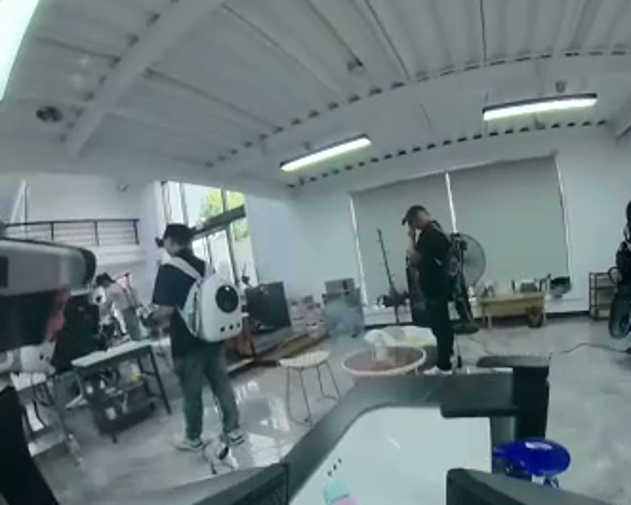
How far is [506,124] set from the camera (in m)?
3.366

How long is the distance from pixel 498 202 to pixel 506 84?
1942mm

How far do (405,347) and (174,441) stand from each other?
205.8 cm

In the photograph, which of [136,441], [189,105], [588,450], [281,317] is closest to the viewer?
[588,450]

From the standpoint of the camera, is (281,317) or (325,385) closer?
(325,385)

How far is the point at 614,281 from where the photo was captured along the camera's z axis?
171.5 cm

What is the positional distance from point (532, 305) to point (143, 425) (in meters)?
4.888

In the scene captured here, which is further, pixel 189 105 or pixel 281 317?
pixel 281 317

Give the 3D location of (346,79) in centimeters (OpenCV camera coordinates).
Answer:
(22.3, -159.0, 256.7)

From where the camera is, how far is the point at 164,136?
3.001m

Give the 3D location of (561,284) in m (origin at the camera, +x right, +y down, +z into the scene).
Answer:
(3.462, 0.272, 3.188)

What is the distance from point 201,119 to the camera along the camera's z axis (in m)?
2.873

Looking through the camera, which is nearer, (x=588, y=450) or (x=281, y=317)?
(x=588, y=450)

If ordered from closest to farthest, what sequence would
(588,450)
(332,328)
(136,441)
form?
(588,450) < (136,441) < (332,328)

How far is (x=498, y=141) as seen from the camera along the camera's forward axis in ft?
12.266

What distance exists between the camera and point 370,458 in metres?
0.457

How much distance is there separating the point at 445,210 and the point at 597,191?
7.491ft

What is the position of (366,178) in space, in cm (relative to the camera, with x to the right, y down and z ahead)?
(82.2, -125.2, 482.8)

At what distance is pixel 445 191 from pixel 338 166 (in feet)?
5.704

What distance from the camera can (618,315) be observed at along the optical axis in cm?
163.1

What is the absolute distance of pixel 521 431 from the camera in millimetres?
268

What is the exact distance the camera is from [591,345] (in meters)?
1.986

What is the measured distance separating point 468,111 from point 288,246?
3.758 m
